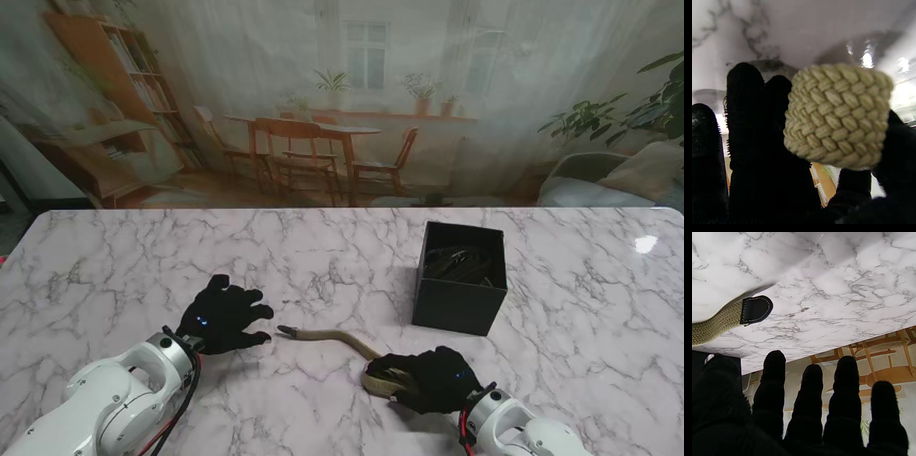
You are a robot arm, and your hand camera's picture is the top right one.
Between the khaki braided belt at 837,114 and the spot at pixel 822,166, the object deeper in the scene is the spot at pixel 822,166.
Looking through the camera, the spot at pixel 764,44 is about 2.5 in away.
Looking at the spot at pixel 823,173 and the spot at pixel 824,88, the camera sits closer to the spot at pixel 824,88.
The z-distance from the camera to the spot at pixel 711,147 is 3.5 in.
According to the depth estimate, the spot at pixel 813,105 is 2.5 in from the camera.
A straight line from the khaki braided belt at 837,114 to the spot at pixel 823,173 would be 44.0 in long.
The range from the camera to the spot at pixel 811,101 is 2.5 in.
